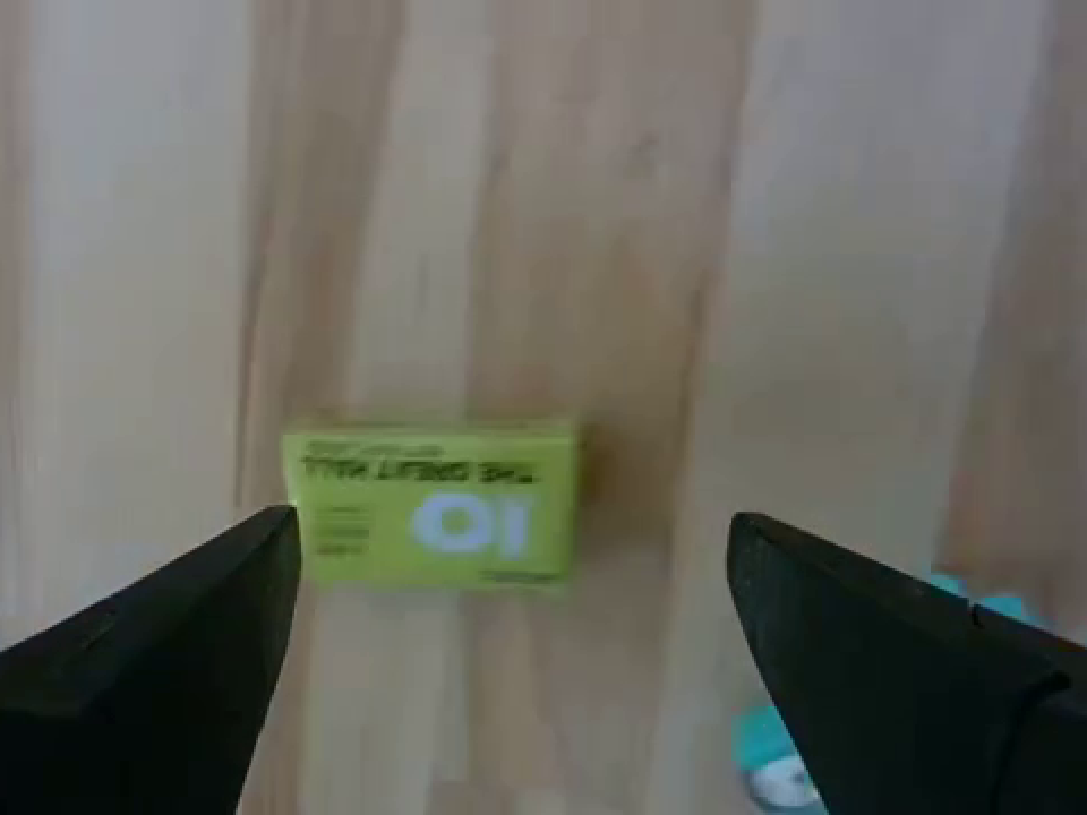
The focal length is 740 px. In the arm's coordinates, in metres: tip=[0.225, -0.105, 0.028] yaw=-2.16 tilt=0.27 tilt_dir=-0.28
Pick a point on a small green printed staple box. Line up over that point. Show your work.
Small green printed staple box: at (431, 508)
Where the gripper would land: (515, 520)
Error right in the picture ≈ -0.014 m
Error up in the picture ≈ 0.001 m
Picture right, in the arm's axes = (cos(yaw), sin(yaw)) = (cos(-2.16), sin(-2.16)) = (-0.556, -0.831)
Picture up, in the arm's axes = (-sin(yaw), cos(yaw)) = (0.831, -0.556)
Move = error right · picture right + error up · picture up = -0.014 · (-0.556, -0.831) + 0.001 · (0.831, -0.556) = (0.009, 0.011) m
Target = tip + move = (0.225, -0.105) + (0.009, 0.011) = (0.234, -0.094) m
Length of the move = √(0.009² + 0.011²) = 0.014 m
Lined up before moving (within 0.02 m)? 0.014 < 0.02, so yes
